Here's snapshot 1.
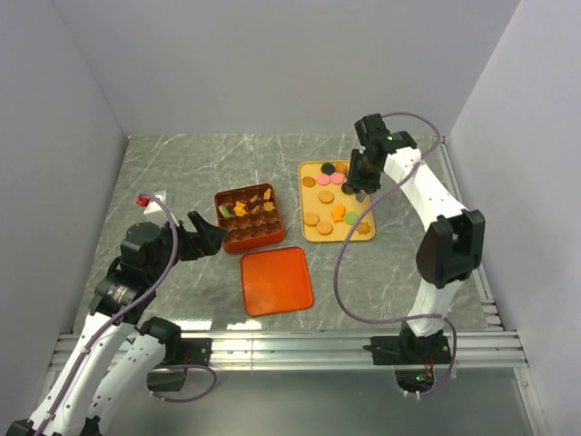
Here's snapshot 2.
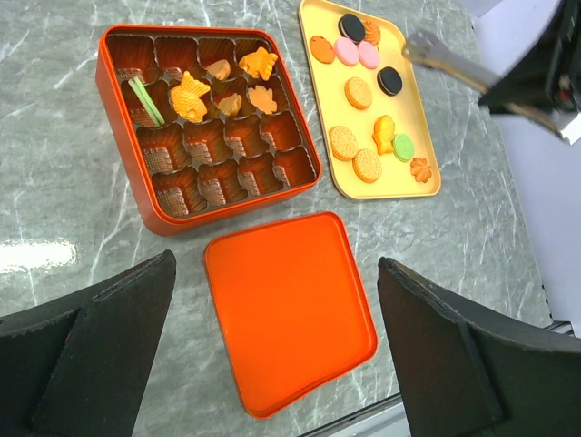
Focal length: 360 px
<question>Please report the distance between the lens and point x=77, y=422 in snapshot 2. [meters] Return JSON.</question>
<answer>{"answer_m": 0.08}</answer>
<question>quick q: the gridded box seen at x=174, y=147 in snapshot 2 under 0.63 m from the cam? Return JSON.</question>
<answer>{"answer": true}</answer>
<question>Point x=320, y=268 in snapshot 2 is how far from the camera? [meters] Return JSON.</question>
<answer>{"answer_m": 0.43}</answer>
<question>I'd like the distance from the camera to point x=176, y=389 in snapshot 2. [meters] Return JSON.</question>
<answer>{"answer_m": 0.32}</answer>
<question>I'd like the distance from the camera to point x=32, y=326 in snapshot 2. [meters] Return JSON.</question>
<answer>{"answer_m": 0.07}</answer>
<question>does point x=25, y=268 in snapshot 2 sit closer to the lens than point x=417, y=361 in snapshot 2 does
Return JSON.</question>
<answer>{"answer": false}</answer>
